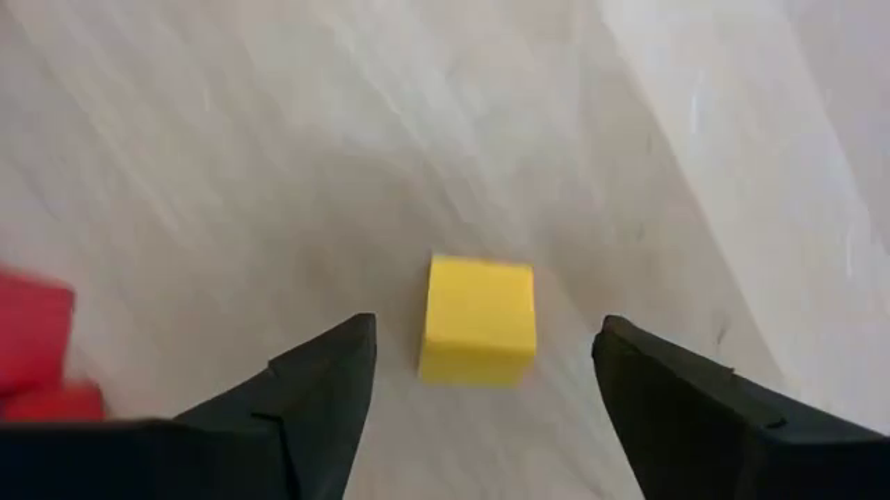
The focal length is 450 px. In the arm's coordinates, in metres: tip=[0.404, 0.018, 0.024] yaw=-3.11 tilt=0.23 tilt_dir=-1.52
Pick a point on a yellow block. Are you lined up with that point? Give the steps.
Yellow block: at (479, 320)
Spot straight below the gripper: (482, 311)
Offset right in the image: about -0.001 m
Offset up in the image: about -0.002 m
Image right, in the arm's axes = (cos(yaw), sin(yaw)) = (cos(-3.11), sin(-3.11)) = (-1.000, -0.032)
Image up, in the arm's axes = (-sin(yaw), cos(yaw)) = (0.032, -1.000)
Move = offset right * image right + offset up * image up = -0.001 * (-1.000, -0.032) + (-0.002) * (0.032, -1.000) = (0.001, 0.002) m
Target = tip + move = (0.404, 0.018) + (0.001, 0.002) = (0.405, 0.020) m
Length of the move = sqrt(0.001^2 + 0.002^2) = 0.002 m
Lined up (within 0.02 m)? 0.002 < 0.02, so yes
